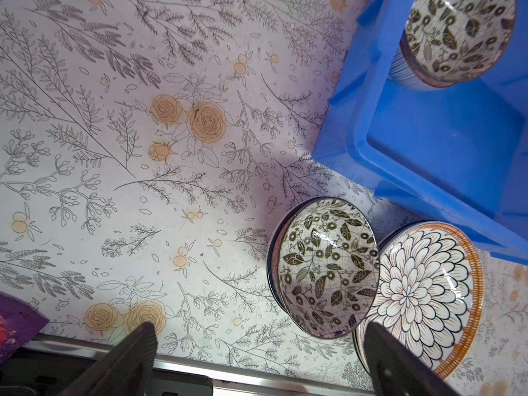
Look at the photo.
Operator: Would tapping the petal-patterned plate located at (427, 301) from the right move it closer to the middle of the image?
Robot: yes
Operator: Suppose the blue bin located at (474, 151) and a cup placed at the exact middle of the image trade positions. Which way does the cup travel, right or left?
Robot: right
